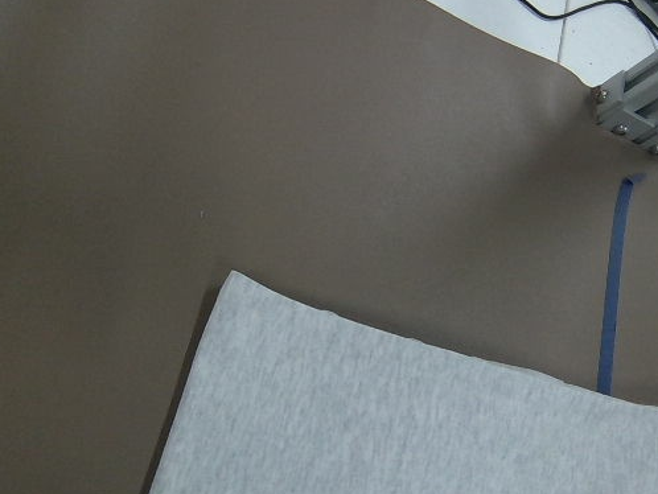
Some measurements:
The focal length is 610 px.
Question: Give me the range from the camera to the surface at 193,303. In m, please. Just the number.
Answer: 0.286

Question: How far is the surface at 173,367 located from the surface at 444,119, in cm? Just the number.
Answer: 21.3

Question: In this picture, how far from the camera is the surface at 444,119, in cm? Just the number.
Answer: 37.0

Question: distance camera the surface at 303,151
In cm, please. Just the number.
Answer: 33.0

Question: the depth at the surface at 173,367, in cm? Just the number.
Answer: 27.4

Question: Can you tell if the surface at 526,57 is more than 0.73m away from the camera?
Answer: no

